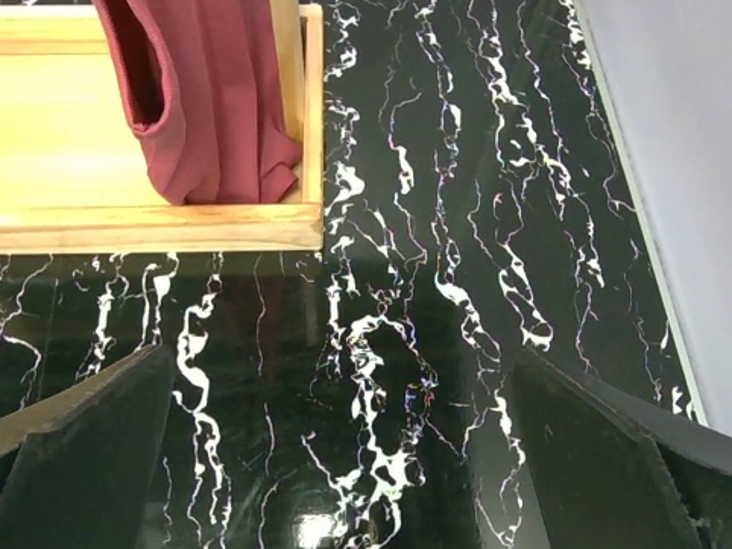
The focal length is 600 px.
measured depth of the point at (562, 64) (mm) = 613
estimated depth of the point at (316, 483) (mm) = 434
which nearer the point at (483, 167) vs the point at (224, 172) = point at (224, 172)
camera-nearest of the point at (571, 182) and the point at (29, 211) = point at (29, 211)
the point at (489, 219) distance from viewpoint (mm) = 533
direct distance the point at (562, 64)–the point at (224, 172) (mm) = 372
